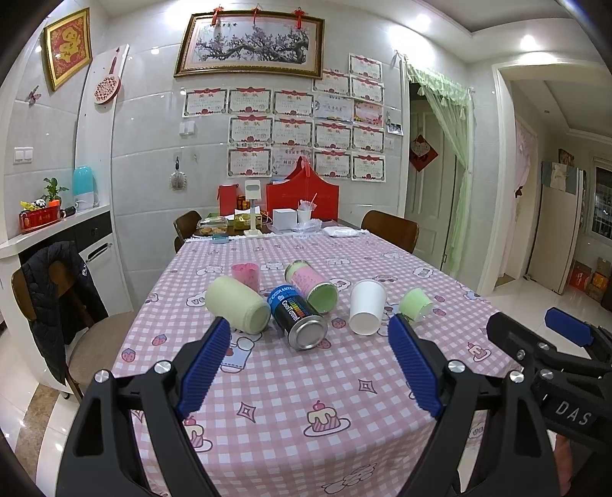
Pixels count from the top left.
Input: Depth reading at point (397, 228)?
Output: 1.1 m
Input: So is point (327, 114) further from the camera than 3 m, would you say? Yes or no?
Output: No
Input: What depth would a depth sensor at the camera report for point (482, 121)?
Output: 1.6 m
